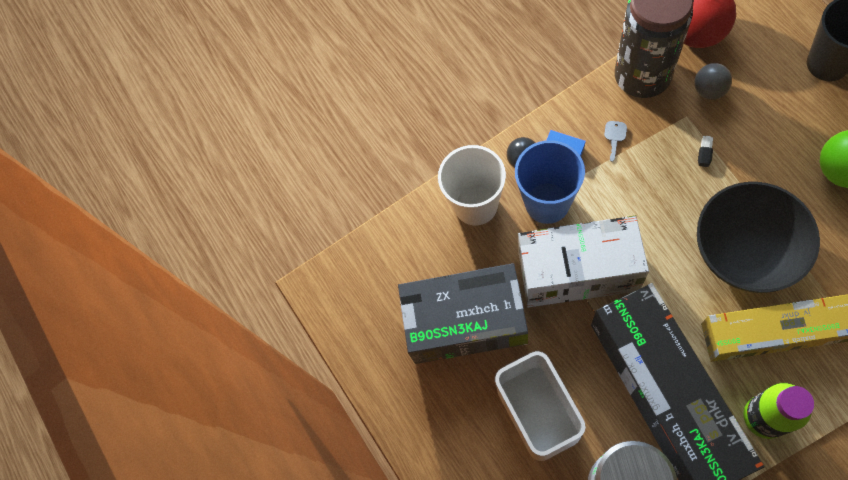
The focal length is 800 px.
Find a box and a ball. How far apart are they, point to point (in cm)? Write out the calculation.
Box: at (673, 389), depth ≈ 79.9 cm
Ball: at (713, 81), depth ≈ 94.2 cm
Gap in the image plane ≈ 34.7 cm
Depth gap = 94.2 - 79.9 = 14.3 cm
Straight-line distance = sqrt(gap in the image plane^2 + depth gap^2) = sqrt(34.7^2 + 14.3^2) = 37.5 cm
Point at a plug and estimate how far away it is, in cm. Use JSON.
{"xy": [705, 151], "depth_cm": 93.9}
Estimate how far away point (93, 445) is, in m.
0.404
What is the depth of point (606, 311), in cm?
83.4
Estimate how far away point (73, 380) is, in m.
0.424
